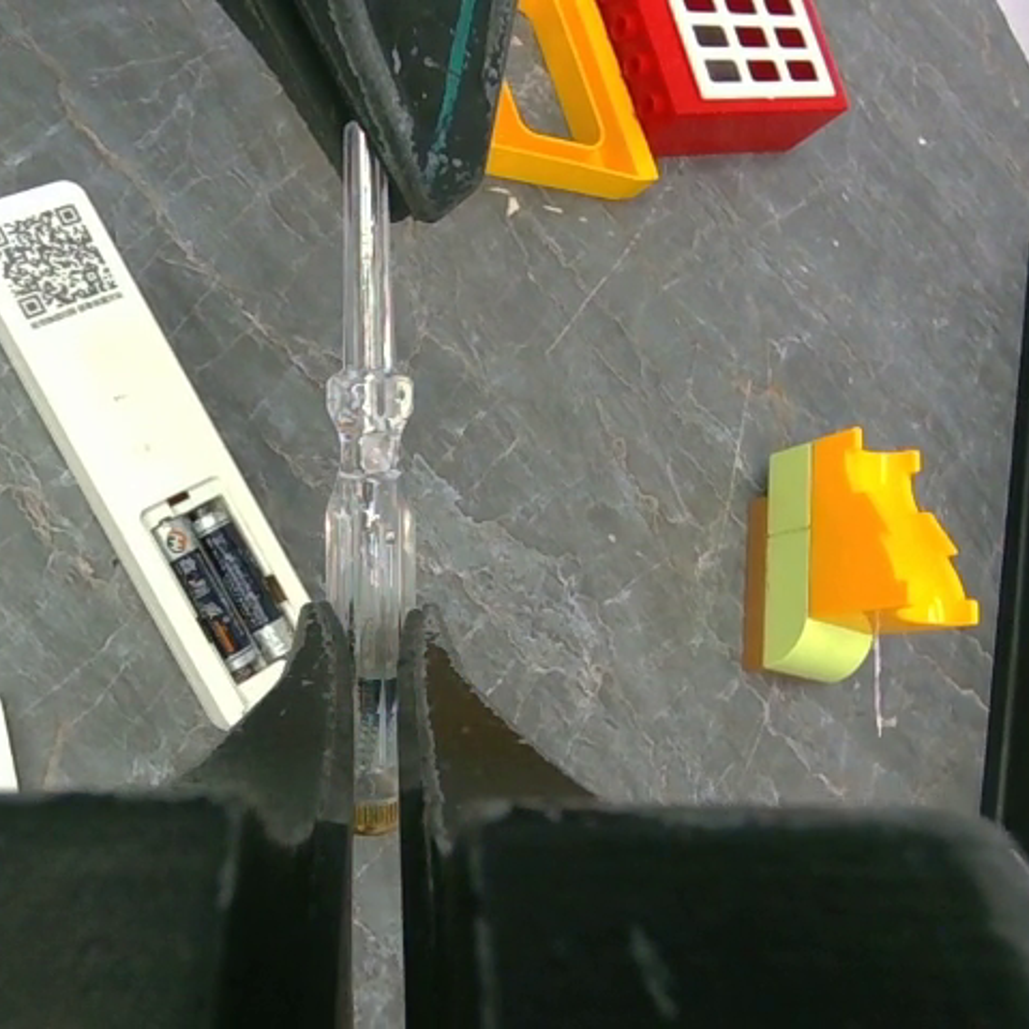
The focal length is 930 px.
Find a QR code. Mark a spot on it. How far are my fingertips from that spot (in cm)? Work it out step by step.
Where the fingertips would meet: at (382, 622), depth ≈ 15.0 cm
QR code: at (52, 262), depth ≈ 23.6 cm
Ahead = object depth − fingertip depth = 23.6 − 15.0 = 8.6 cm
Right of the fingertips ≈ -8.5 cm
Down from the fingertips ≈ -8.2 cm
Distance = √(ahead² + right² + down²) = √(8.6² + (-8.5)² + (-8.2)²) = 14.6 cm
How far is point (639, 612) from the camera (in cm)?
31.6
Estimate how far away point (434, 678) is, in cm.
10.8
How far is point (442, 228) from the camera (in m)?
0.314
